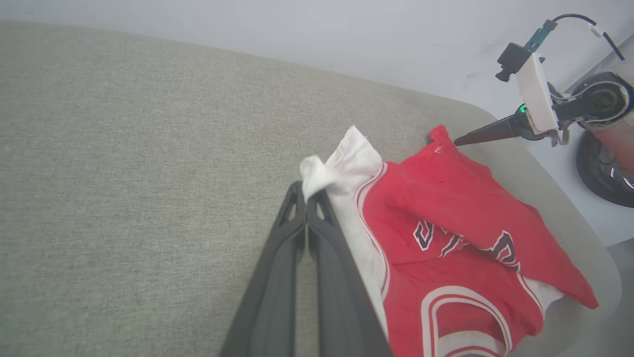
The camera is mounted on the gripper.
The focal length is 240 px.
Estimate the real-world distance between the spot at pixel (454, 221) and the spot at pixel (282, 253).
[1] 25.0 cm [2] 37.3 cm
1
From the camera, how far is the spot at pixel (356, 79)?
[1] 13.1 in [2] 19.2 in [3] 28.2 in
2
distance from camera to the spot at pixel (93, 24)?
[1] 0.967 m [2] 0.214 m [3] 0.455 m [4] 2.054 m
3
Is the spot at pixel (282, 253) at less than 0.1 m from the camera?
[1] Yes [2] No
1
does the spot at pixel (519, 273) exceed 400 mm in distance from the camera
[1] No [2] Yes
1
